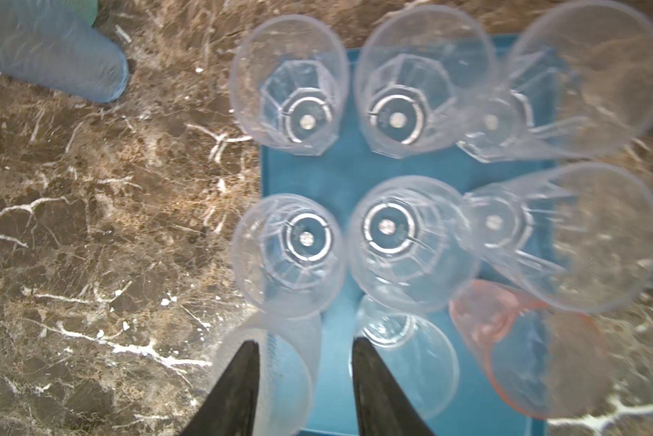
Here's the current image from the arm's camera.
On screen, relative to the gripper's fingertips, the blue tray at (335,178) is higher.
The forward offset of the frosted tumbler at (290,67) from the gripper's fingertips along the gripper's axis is 18.3 cm.
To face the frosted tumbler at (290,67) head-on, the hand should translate 1.5 cm left and 9.3 cm up.
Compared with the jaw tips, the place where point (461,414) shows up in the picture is lower.
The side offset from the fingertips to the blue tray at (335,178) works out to 2.9 cm right.
